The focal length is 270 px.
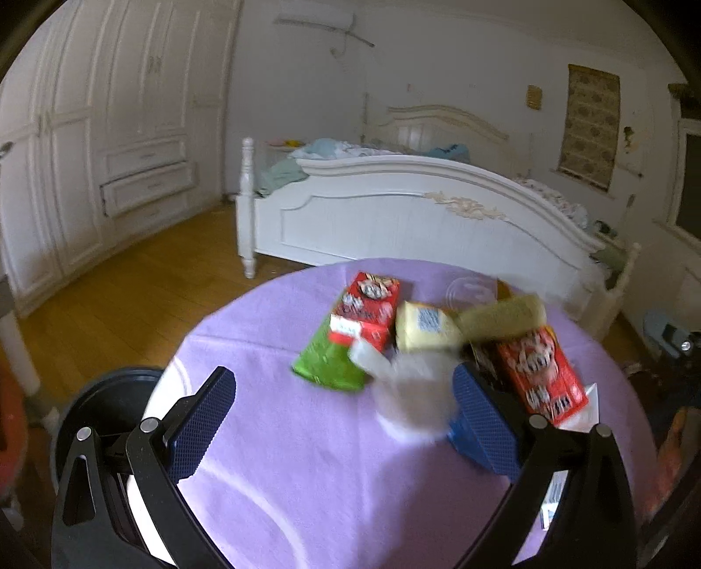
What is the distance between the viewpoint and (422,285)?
0.352 m

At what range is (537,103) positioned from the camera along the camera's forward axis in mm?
1630

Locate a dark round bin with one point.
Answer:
(105, 407)

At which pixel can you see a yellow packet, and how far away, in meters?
[427, 328], 0.195 meters

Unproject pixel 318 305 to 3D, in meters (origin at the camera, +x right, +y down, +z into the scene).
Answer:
(-0.027, 0.015, 0.284)

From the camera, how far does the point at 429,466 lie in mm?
147

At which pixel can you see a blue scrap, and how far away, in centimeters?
(456, 438), 15.6 centimeters

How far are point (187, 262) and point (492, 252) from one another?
1.512 m

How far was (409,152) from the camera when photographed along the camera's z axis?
7.720 feet

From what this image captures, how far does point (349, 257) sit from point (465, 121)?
2.133m

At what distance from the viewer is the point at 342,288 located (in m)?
0.316

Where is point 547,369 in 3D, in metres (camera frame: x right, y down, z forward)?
(0.161, 0.062, 0.161)

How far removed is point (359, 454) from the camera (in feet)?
0.506

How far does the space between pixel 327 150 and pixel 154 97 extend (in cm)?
146.8

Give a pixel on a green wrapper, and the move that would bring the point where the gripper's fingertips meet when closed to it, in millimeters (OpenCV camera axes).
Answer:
[329,361], offset (-12, 24, 90)

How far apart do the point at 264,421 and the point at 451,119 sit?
2.844 m

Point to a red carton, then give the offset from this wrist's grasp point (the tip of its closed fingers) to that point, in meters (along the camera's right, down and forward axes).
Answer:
(368, 309), offset (0.022, -0.019, 0.110)

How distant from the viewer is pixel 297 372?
8.18 inches

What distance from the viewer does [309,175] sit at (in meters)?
0.961

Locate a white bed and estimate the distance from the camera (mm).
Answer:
(416, 219), 942 mm

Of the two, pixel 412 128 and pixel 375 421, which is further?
pixel 412 128

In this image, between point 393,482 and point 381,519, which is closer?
point 381,519

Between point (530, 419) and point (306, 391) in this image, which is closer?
point (530, 419)
